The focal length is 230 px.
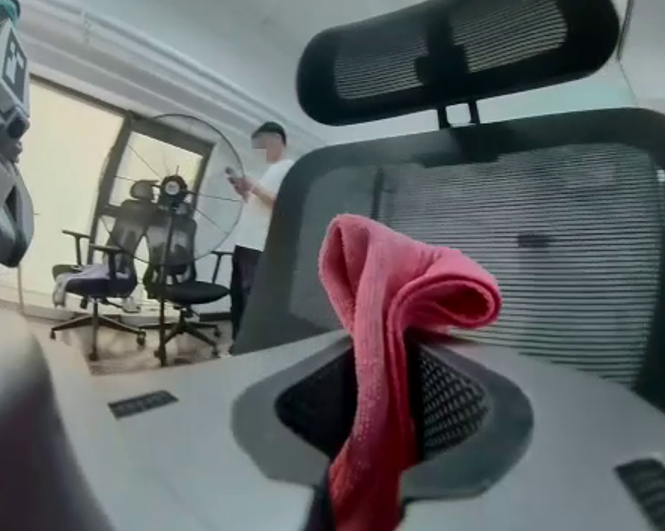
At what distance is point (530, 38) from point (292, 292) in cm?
38.6

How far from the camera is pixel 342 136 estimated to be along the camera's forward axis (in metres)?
2.233

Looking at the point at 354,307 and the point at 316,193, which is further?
the point at 316,193

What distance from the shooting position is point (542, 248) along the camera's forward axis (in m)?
0.134

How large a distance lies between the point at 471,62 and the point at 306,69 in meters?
0.207

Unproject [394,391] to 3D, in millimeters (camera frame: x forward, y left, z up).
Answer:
(91, -24, -55)

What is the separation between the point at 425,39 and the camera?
17.3cm

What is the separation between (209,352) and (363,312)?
1985 millimetres

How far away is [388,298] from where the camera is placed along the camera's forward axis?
3.71 inches

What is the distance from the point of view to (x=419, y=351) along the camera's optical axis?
3.46 inches

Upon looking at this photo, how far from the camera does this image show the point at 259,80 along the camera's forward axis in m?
2.029

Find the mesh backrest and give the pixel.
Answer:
(554, 248)

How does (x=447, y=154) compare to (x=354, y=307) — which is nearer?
(x=354, y=307)

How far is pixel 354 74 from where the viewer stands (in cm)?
23.0

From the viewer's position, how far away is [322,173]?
333mm

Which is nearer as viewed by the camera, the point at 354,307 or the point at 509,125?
the point at 354,307

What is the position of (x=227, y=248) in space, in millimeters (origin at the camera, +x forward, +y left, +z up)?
(2181, 1000, 133)

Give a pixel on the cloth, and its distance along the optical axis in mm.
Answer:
[388, 339], 91 mm

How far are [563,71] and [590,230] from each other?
0.145m
